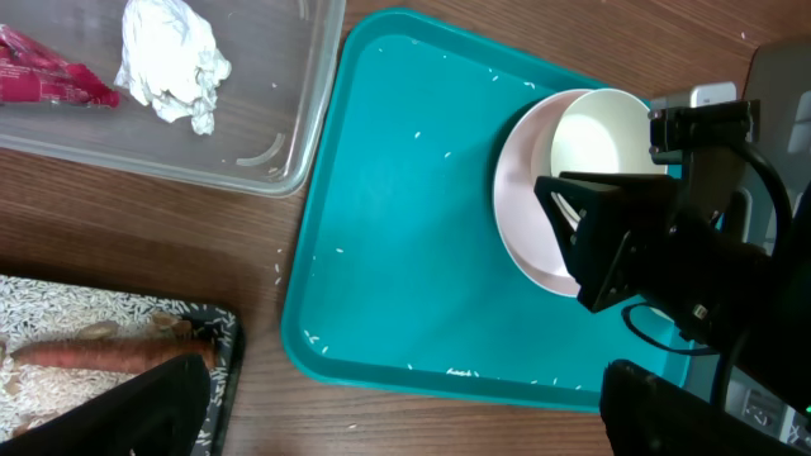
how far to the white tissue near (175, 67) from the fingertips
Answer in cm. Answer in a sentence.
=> Measured from the fingertips, the white tissue near (175, 67) is 25.5 centimeters away.
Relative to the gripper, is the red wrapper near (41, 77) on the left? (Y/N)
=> Y
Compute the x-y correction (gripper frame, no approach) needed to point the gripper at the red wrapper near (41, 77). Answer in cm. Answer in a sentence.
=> The in-plane displacement from the gripper axis to the red wrapper near (41, 77) amounts to 22.1 centimeters to the left and 4.6 centimeters up.
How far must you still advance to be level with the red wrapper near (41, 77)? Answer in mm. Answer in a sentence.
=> The fingertips would come level with the red wrapper near (41, 77) after a forward move of 191 millimeters.
